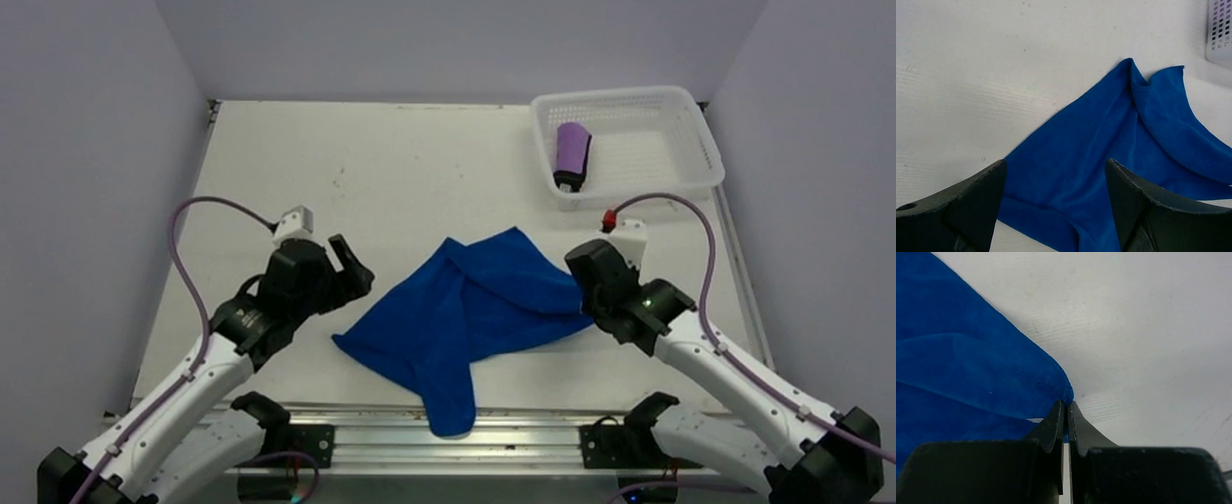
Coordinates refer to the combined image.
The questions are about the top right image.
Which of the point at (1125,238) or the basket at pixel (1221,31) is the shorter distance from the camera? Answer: The point at (1125,238).
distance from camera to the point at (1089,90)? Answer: ~30.5 cm.
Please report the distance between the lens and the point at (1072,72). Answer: ~29.2 cm.
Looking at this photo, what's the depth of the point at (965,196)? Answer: ~8.5 cm.
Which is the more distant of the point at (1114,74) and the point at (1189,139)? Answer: The point at (1189,139).
